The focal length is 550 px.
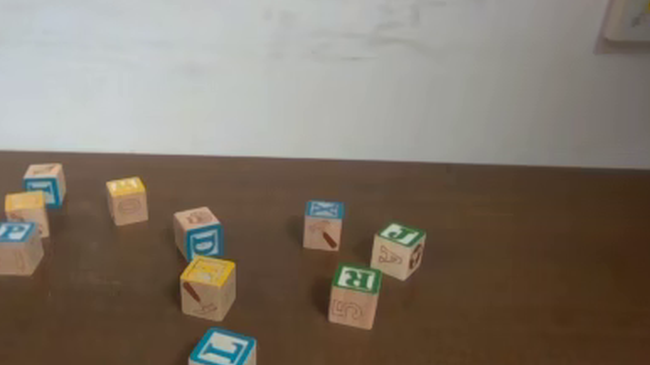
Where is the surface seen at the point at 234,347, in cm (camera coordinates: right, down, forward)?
(-5.1, 9.3, 29.8)

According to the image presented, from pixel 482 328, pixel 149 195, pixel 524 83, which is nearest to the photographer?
pixel 482 328

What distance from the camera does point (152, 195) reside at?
0.538 meters

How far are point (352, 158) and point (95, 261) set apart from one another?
34.2cm

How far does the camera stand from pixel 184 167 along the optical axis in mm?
610

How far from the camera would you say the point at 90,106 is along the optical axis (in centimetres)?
60.9

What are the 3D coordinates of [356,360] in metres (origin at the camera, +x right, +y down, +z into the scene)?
(0.019, 0.115, 0.349)

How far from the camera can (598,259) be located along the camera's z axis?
496mm

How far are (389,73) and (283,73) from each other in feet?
0.387

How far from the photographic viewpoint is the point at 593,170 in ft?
2.256

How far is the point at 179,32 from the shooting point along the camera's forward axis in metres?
0.586

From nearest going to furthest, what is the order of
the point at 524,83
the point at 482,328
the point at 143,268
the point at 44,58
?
the point at 482,328, the point at 143,268, the point at 44,58, the point at 524,83

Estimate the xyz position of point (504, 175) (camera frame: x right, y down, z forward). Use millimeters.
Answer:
(201, -6, 656)

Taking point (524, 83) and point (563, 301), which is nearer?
point (563, 301)

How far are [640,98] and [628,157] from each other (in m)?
0.073

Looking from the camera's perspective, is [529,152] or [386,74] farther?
[529,152]

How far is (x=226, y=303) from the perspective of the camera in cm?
37.7

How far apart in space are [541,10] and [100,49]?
47.6 centimetres

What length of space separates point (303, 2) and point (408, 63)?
0.134 meters

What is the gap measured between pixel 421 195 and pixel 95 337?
0.361m

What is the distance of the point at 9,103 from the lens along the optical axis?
596 mm

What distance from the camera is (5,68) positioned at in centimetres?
57.9

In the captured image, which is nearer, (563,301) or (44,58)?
(563,301)
